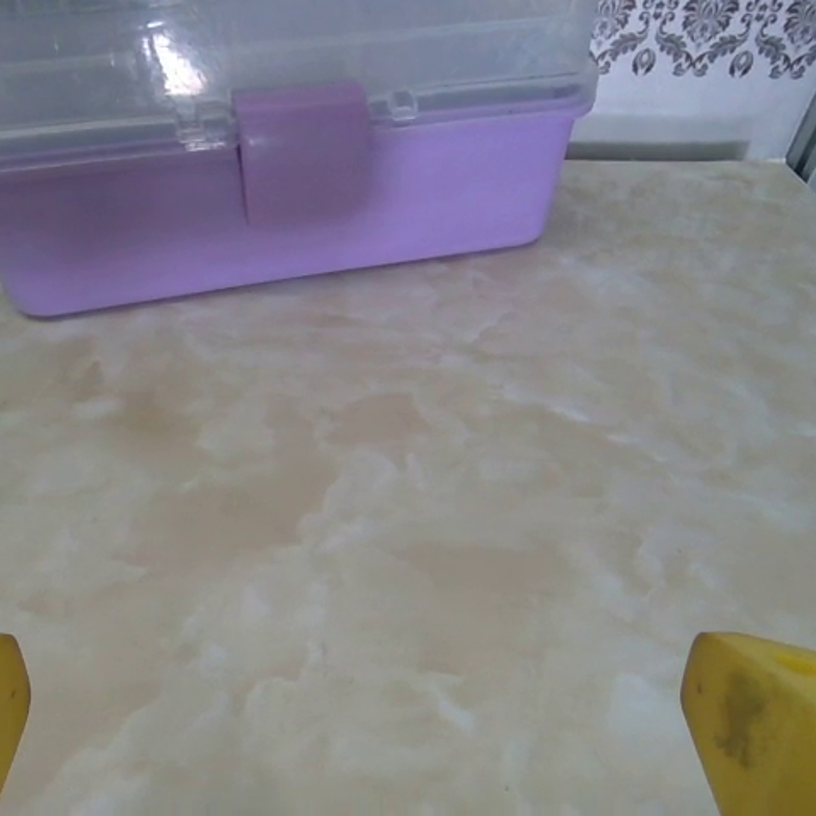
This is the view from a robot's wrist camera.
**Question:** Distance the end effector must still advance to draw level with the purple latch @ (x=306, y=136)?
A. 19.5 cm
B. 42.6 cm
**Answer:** A. 19.5 cm

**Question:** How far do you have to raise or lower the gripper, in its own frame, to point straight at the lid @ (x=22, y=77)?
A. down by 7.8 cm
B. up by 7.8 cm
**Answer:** B. up by 7.8 cm

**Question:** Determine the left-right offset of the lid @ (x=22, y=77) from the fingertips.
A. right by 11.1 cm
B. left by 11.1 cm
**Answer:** B. left by 11.1 cm

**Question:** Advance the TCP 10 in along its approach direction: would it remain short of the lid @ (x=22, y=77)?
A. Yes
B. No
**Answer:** B. No

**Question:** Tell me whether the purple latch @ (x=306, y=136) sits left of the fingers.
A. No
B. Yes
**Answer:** B. Yes

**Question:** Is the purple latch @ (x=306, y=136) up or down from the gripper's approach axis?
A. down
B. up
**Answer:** B. up

